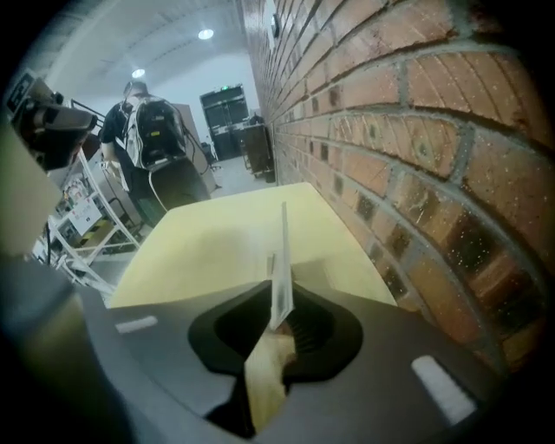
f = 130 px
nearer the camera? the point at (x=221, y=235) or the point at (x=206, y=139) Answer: point at (x=221, y=235)
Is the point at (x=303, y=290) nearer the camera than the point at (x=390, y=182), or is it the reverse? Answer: point at (x=303, y=290)
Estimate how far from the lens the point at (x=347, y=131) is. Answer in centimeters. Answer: 19
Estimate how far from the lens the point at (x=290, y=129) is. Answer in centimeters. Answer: 58
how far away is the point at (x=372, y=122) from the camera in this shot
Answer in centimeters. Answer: 13
